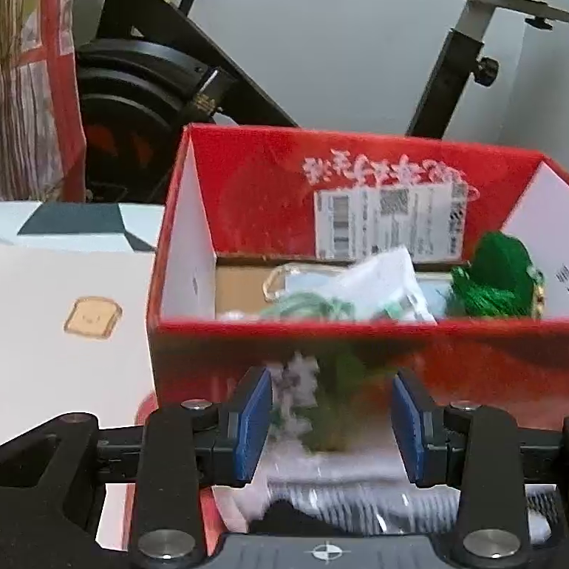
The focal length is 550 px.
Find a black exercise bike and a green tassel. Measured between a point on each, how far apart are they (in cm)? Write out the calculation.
Black exercise bike: at (207, 77), depth ≈ 89.5 cm
Green tassel: at (495, 277), depth ≈ 40.1 cm
Gap across the image ≈ 45.7 cm
Depth gap = 89.5 - 40.1 = 49.4 cm
Straight-line distance = √(gap across the image² + depth gap²) = √(45.7² + 49.4²) = 67.3 cm
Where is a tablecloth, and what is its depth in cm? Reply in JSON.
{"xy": [7, 329], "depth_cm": 36.9}
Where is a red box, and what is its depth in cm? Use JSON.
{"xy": [525, 366], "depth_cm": 25.9}
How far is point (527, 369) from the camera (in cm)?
26.1
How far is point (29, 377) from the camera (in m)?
0.335
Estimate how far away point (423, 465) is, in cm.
10.1
